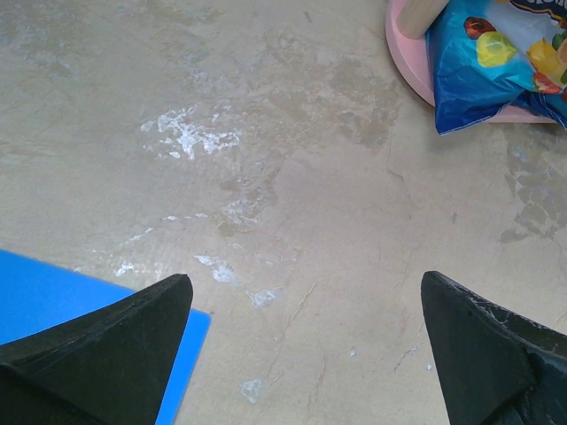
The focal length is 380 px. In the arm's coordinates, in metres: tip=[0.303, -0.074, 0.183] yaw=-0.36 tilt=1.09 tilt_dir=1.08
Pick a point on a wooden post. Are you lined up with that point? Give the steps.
Wooden post: at (421, 19)
Spot straight below the gripper: (264, 295)
Offset right in the image ≈ 0.121 m
Offset up in the image ≈ 0.237 m
Image right, in the arm's axes = (cos(yaw), sin(yaw)) = (cos(-0.36), sin(-0.36)) = (0.936, -0.352)
Image up, in the arm's axes = (-sin(yaw), cos(yaw)) = (0.352, 0.936)
Move = offset right × image right + offset up × image up = 0.121 × (0.936, -0.352) + 0.237 × (0.352, 0.936) = (0.197, 0.179) m
Goal = tip + move = (0.303, -0.074) + (0.197, 0.179) = (0.500, 0.105) m
Distance to move = √(0.197² + 0.179²) = 0.266 m
Lined up (within 0.02 m)? 0.266 ≥ 0.02, so no
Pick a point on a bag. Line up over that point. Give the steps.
Bag: at (512, 49)
Spot straight below the gripper: (264, 295)
Offset right in the image ≈ 0.192 m
Offset up in the image ≈ 0.204 m
Image right, in the arm's axes = (cos(yaw), sin(yaw)) = (cos(-0.36), sin(-0.36)) = (0.936, -0.352)
Image up, in the arm's axes = (-sin(yaw), cos(yaw)) = (0.352, 0.936)
Move = offset right × image right + offset up × image up = 0.192 × (0.936, -0.352) + 0.204 × (0.352, 0.936) = (0.252, 0.123) m
Goal = tip + move = (0.303, -0.074) + (0.252, 0.123) = (0.555, 0.049) m
Distance to move = √(0.252² + 0.123²) = 0.280 m
Lined up before moving (within 0.02 m)? 0.280 ≥ 0.02, so no
